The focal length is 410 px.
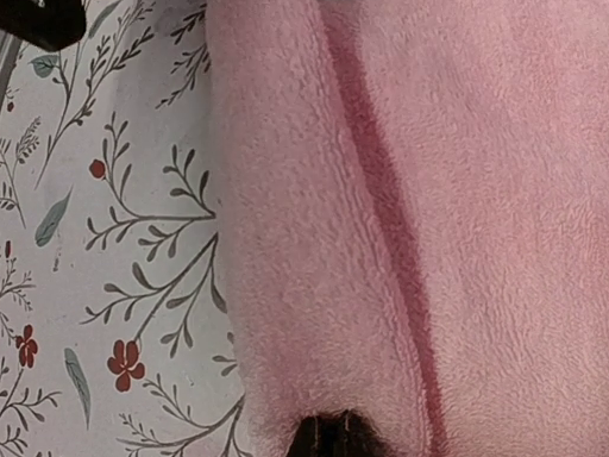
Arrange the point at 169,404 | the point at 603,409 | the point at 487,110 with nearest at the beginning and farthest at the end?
1. the point at 603,409
2. the point at 487,110
3. the point at 169,404

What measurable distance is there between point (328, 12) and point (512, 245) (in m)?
0.091

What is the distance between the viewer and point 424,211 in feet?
0.318

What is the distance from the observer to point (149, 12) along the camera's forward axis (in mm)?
163

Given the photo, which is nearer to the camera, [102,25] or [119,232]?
[119,232]

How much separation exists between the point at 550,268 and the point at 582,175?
0.98 inches

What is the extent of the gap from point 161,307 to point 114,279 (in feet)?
0.080

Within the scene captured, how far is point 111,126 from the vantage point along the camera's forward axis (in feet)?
0.501

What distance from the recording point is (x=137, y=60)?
0.157 m

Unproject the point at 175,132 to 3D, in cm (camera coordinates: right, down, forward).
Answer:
(-4.7, -3.5, 14.1)

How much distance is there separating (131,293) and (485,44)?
139 millimetres

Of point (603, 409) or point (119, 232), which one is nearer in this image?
point (603, 409)

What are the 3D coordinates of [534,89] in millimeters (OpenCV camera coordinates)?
(60, -37, 90)

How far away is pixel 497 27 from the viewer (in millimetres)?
96

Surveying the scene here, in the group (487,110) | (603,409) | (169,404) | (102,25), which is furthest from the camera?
(102,25)

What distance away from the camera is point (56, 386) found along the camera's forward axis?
5.42 inches

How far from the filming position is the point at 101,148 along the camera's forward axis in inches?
5.99

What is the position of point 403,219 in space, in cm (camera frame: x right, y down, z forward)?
(2.5, -0.2, 9.8)

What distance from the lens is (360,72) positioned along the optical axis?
110mm

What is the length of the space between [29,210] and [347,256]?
15.5 cm

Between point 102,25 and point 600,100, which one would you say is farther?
point 102,25

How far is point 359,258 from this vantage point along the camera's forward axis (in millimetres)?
95

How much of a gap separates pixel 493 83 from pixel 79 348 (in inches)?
6.59
